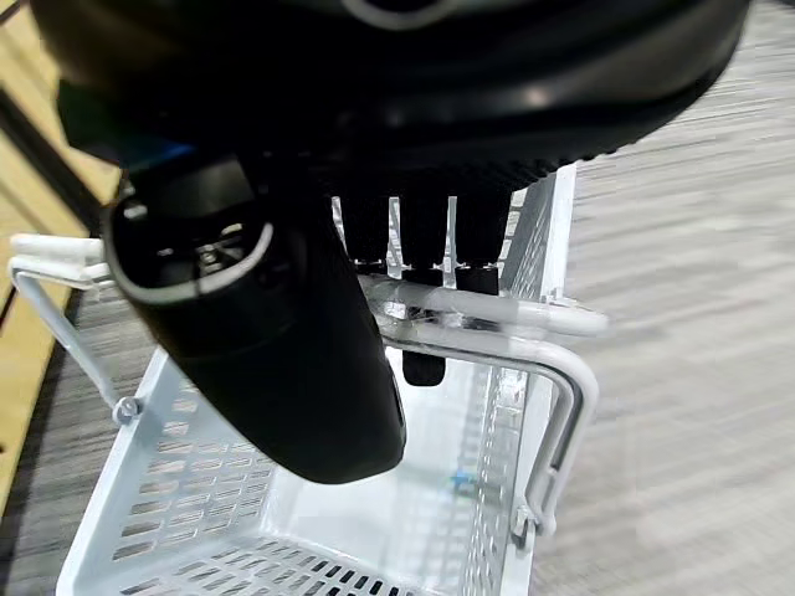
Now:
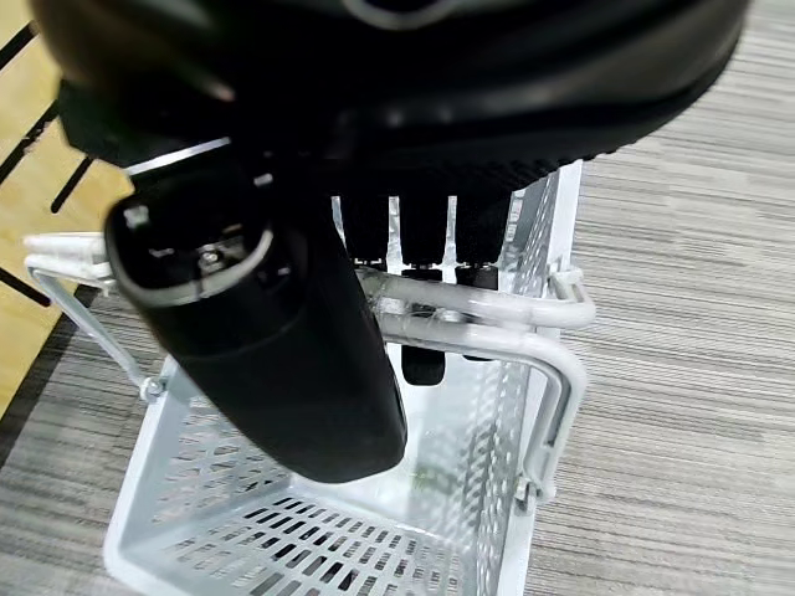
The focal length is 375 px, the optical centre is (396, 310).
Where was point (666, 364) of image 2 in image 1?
hidden
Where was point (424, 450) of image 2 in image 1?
hidden
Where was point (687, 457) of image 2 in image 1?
[605, 374]
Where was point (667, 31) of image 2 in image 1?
on the gripper
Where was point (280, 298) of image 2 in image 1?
on the gripper
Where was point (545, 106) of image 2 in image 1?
on the gripper
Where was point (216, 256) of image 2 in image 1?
on the gripper
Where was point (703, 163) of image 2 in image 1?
hidden
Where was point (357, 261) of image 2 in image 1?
on the gripper
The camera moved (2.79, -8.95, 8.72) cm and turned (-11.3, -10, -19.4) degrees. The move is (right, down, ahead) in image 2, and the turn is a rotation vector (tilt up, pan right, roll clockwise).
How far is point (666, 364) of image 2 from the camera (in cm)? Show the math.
Same point in image 1: hidden, so can't triangulate
Depth by eye ≈ 64.0 cm
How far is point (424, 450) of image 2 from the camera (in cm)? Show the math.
Same point in image 1: hidden, so can't triangulate
Depth by eye ≈ 44.6 cm
